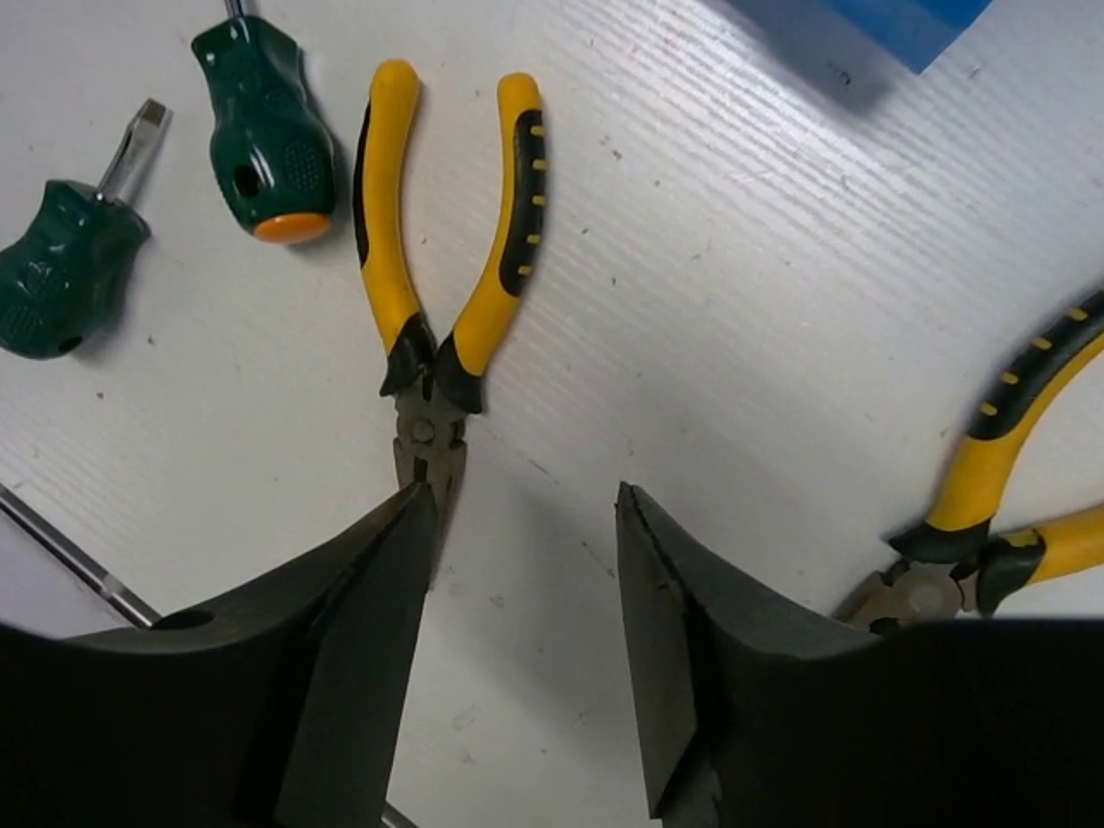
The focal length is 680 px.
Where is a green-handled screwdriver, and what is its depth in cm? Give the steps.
Location: (62, 275)
Endpoints: (11, 350), (166, 120)
Span in pixels = √((166 − 11)² + (350 − 120)²) = 277 px
Actual span ≈ 9.2 cm
Distance = focal length × actual span / span in pixels = 680 × 9.2 / 277 = 22.6 cm
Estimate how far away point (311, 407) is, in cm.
23.3
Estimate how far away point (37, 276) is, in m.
0.21
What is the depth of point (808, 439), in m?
0.20
